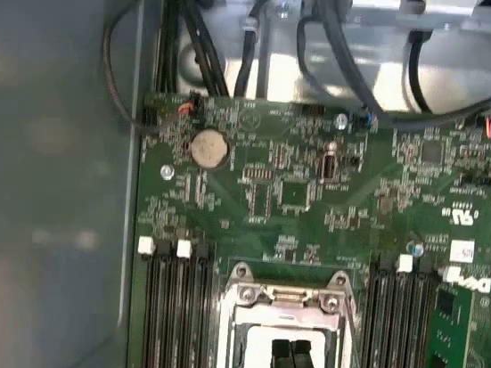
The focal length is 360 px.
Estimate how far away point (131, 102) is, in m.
0.188
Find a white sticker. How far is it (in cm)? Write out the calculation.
Pixel: (462, 249)
Opposite edges: (450, 250), (473, 252)
Span in the image = sqrt((473 - 450)**2 + (252 - 250)**2) = 23 px
Real span ~ 1.3 cm
Depth = focal length * real span / span in the image = 360 * 1.3 / 23 = 20.3 cm
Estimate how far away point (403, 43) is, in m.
0.205
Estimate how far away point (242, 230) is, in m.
0.199
